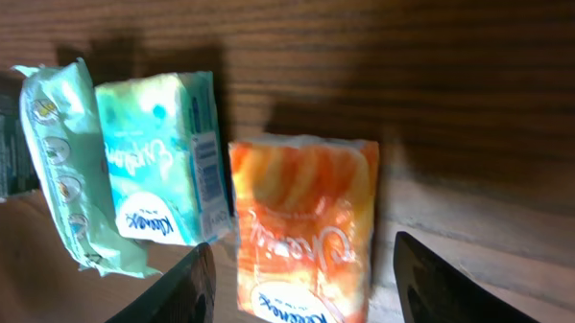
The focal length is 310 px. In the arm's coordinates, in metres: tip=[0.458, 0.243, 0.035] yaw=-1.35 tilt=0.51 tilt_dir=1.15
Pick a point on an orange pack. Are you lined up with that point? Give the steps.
Orange pack: at (303, 176)
Spot straight below the gripper: (306, 253)
Error right in the picture ≈ -0.003 m
Error up in the picture ≈ 0.025 m
Picture right, in the arm's axes = (cos(yaw), sin(yaw)) = (cos(-1.35), sin(-1.35)) = (0.219, -0.976)
Picture up, in the arm's axes = (-sin(yaw), cos(yaw)) = (0.976, 0.219)
Move = error right × picture right + error up × picture up = -0.003 × (0.219, -0.976) + 0.025 × (0.976, 0.219) = (0.024, 0.008) m
Target = tip + move = (0.458, 0.243) + (0.024, 0.008) = (0.482, 0.251) m
Distance to move = √(0.024² + 0.008²) = 0.025 m
Lined up (within 0.02 m)? 0.025 ≥ 0.02, so no
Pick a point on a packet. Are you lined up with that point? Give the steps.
Packet: at (158, 114)
Spot straight below the gripper: (306, 253)
Error right in the picture ≈ -0.065 m
Error up in the picture ≈ 0.045 m
Picture right, in the arm's axes = (cos(yaw), sin(yaw)) = (cos(-1.35), sin(-1.35)) = (0.219, -0.976)
Picture up, in the arm's axes = (-sin(yaw), cos(yaw)) = (0.976, 0.219)
Move = error right × picture right + error up × picture up = -0.065 × (0.219, -0.976) + 0.045 × (0.976, 0.219) = (0.030, 0.073) m
Target = tip + move = (0.458, 0.243) + (0.030, 0.073) = (0.488, 0.316) m
Distance to move = √(0.030² + 0.073²) = 0.079 m
Lined up (within 0.02 m)? 0.079 ≥ 0.02, so no
